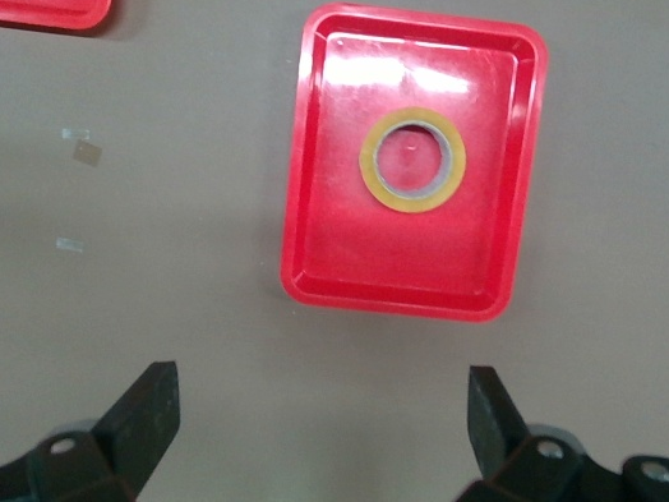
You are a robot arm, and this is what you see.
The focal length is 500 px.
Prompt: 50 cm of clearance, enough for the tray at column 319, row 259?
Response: yep

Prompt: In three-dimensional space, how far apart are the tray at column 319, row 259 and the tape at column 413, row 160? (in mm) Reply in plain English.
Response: The segment joining the tray at column 319, row 259 and the tape at column 413, row 160 has a length of 159 mm.

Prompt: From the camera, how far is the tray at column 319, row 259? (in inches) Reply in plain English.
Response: The tray at column 319, row 259 sits 22.9 in from the camera.

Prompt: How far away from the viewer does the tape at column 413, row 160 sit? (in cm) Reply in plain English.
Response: In camera coordinates, the tape at column 413, row 160 has a depth of 56.8 cm.

